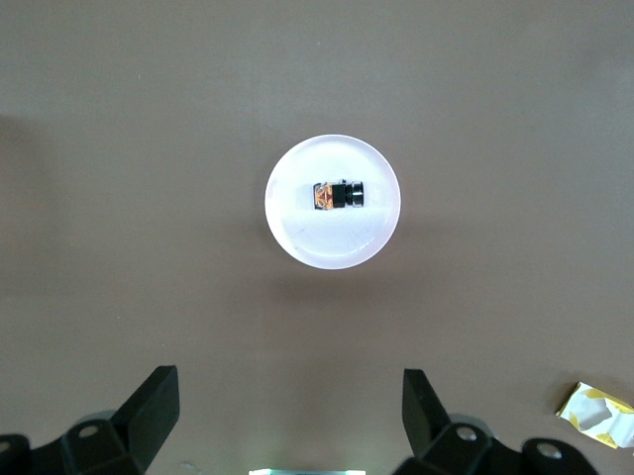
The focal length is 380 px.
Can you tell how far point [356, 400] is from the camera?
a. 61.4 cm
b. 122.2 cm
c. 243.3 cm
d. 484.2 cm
a.
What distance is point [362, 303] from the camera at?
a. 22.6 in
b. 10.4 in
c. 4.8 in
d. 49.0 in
a.
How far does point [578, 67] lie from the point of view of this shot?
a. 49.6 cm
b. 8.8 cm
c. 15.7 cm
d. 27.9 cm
a.
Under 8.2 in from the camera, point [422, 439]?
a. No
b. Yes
b.
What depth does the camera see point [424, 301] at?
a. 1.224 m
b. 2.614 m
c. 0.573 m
c.
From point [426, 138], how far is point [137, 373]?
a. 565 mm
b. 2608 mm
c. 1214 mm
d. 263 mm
a.
